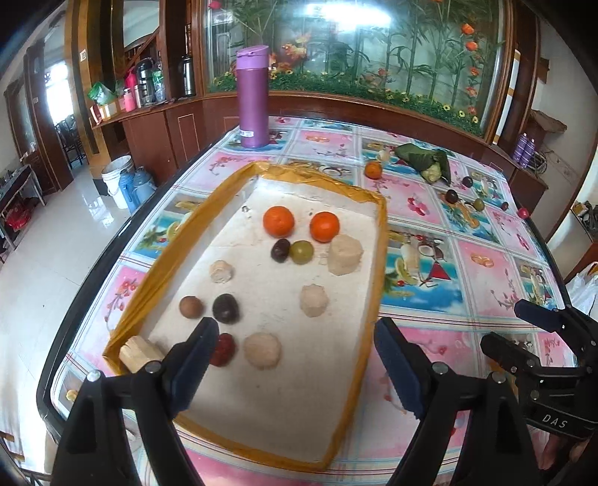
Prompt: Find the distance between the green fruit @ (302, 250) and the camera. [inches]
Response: That's 9.1 in.

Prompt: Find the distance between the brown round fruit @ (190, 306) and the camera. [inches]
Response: That's 7.3 in.

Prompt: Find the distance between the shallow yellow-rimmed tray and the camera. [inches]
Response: That's 5.7 in.

